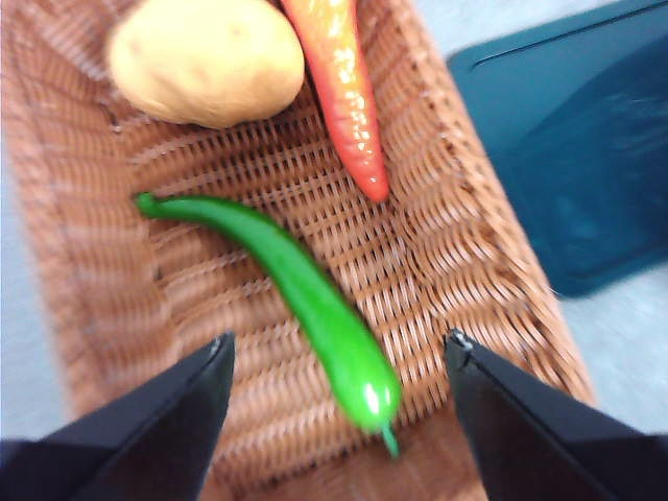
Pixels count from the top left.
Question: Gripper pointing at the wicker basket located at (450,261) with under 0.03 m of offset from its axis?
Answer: no

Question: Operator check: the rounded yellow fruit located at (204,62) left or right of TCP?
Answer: left

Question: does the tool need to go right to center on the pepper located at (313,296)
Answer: no

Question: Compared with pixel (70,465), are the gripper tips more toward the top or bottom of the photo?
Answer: top

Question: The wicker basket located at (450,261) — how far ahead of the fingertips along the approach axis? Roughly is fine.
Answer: 11 cm

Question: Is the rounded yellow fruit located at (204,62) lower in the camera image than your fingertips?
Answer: no

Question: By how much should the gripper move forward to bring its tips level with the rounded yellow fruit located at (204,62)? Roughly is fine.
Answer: 12 cm

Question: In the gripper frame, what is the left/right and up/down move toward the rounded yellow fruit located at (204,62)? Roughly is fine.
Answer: 6 cm left, 8 cm up

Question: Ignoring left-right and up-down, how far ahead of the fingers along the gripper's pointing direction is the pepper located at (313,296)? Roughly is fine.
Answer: 8 cm

